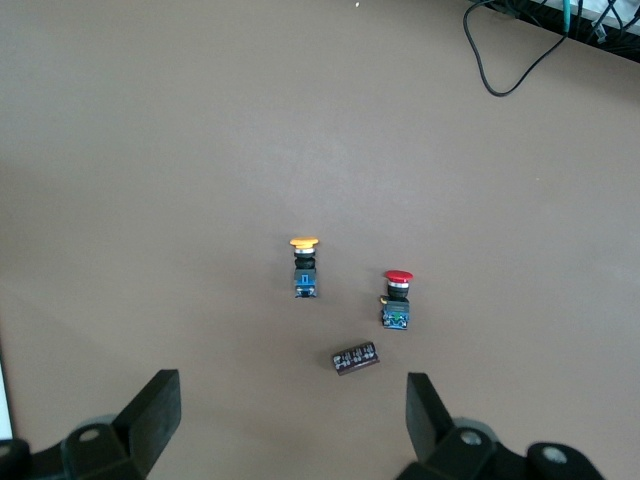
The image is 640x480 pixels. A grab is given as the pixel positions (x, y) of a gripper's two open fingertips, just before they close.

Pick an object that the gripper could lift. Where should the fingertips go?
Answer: [[374, 295], [413, 300]]

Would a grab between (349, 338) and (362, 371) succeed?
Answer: Yes

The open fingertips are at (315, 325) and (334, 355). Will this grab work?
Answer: No

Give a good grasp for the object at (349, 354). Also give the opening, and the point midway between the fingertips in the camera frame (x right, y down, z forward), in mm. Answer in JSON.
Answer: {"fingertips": [[349, 340], [360, 370]], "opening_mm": 47, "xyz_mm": [47, 164, 555]}

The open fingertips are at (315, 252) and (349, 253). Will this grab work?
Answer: No

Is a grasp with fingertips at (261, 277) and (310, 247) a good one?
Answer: No

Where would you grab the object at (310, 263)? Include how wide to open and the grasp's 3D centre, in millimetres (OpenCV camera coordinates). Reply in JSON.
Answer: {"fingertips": [[289, 266], [322, 265]], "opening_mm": 48, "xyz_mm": [-23, 34, 547]}

